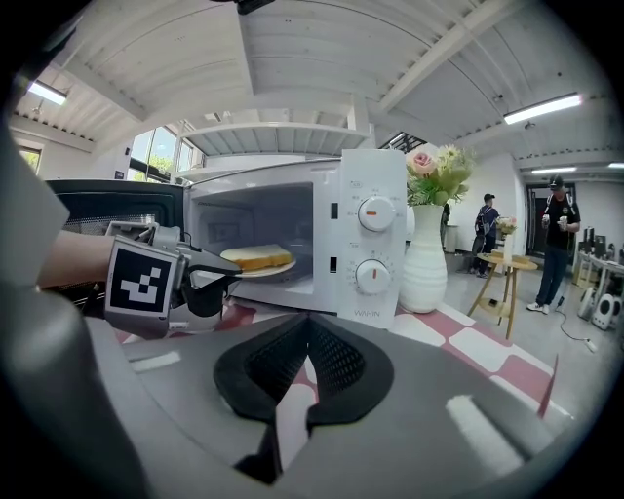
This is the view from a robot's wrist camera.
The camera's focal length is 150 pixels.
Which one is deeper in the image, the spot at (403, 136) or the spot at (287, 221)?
Given the spot at (287, 221) and the spot at (403, 136), the farther one from the lens is the spot at (403, 136).
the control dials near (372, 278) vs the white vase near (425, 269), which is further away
Given the control dials near (372, 278) and the white vase near (425, 269), the farther one from the lens is the white vase.
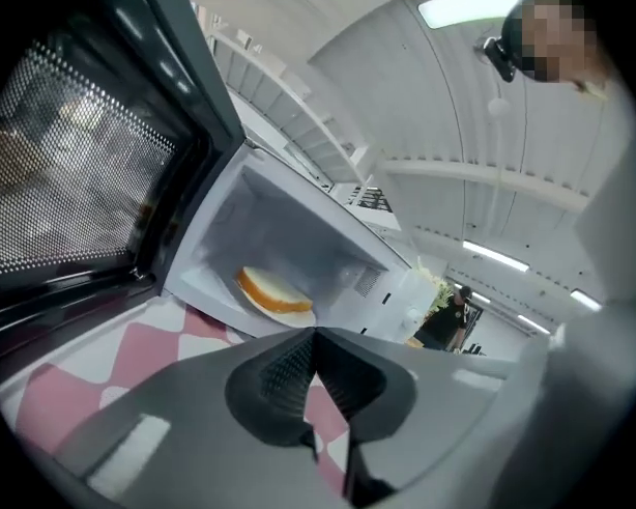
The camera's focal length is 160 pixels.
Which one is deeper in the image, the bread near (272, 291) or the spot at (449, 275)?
Given the spot at (449, 275) and the bread near (272, 291), the farther one from the lens is the spot at (449, 275).
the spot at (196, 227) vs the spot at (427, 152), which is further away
Given the spot at (196, 227) and the spot at (427, 152), the farther one from the lens is the spot at (427, 152).
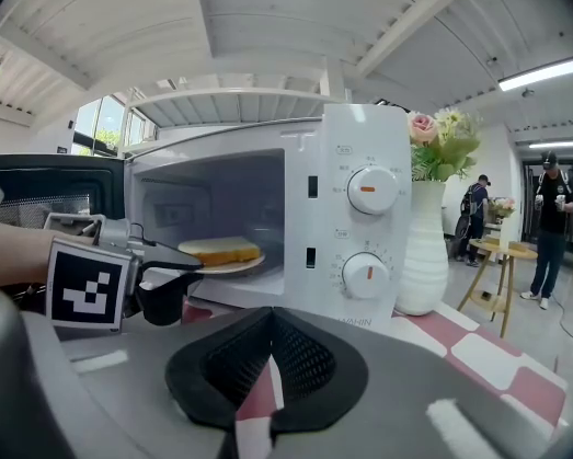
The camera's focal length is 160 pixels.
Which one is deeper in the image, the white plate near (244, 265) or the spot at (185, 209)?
Given the spot at (185, 209) and the white plate near (244, 265), the farther one from the lens is the spot at (185, 209).
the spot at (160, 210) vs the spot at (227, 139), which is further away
Given the spot at (160, 210) and the spot at (227, 139), the farther one from the lens is the spot at (160, 210).
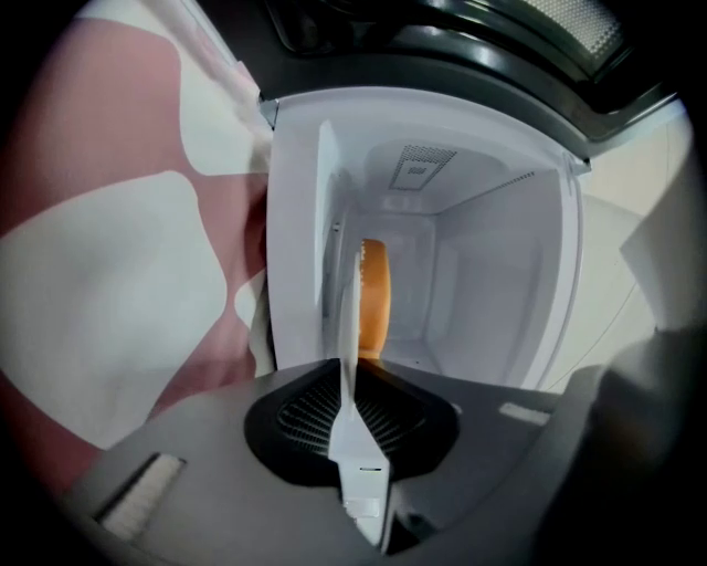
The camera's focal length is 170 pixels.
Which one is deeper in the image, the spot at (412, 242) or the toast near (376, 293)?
Given the toast near (376, 293) and the spot at (412, 242), the farther one from the lens is the spot at (412, 242).
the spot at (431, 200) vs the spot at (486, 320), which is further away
Given the spot at (431, 200) and the spot at (486, 320), the farther one from the lens is the spot at (431, 200).
